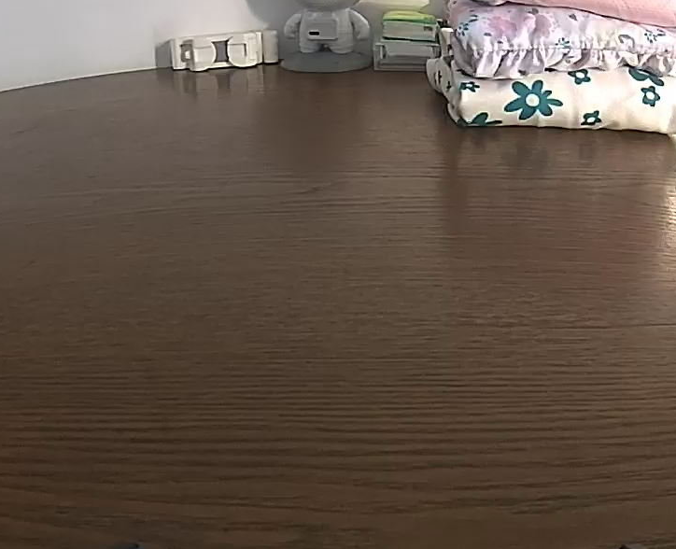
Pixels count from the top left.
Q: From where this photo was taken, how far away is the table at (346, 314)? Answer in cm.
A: 25.3 centimetres
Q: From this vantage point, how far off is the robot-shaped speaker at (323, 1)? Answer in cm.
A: 58.6 centimetres
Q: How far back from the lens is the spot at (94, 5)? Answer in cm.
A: 64.8 centimetres
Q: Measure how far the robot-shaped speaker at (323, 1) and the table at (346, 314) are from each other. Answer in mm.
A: 422 millimetres
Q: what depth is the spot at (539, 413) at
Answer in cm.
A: 20.1 centimetres
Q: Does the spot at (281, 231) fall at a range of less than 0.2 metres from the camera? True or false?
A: False
